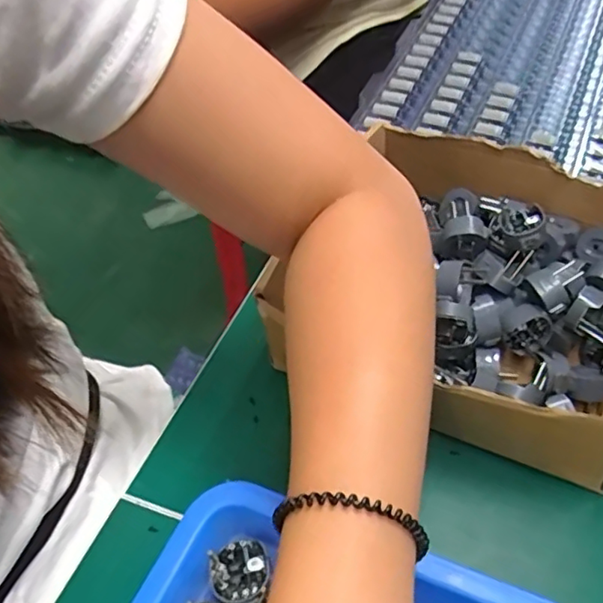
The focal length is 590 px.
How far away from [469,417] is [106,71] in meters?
0.21

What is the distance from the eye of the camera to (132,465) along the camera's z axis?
37.7cm

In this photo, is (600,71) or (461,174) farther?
(600,71)

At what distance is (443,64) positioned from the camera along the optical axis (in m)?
0.53

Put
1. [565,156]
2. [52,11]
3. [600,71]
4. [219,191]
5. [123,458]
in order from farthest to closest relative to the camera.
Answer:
1. [600,71]
2. [565,156]
3. [123,458]
4. [219,191]
5. [52,11]

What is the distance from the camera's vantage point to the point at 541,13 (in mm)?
571

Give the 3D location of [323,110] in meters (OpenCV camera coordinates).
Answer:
(0.010, -0.078, 0.247)

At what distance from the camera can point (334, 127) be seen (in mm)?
245

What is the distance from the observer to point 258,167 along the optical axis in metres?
0.23

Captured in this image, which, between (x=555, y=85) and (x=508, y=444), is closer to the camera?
(x=508, y=444)

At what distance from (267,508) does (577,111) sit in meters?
0.39

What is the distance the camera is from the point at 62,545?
32.6 centimetres

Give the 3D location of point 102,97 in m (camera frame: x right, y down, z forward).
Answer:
(-0.062, -0.064, 0.198)

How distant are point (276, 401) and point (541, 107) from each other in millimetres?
324

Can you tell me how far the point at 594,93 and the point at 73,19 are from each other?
432 mm

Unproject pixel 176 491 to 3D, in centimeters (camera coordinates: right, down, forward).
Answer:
(-6.8, 10.5, 32.9)

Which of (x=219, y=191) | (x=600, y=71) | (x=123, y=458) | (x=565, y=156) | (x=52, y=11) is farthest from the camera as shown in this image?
(x=600, y=71)

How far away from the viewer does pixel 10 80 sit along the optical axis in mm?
188

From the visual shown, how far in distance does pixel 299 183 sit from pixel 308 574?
0.457 feet

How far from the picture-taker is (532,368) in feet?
1.14

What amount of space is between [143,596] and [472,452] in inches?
7.14

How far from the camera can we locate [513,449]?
0.980 ft
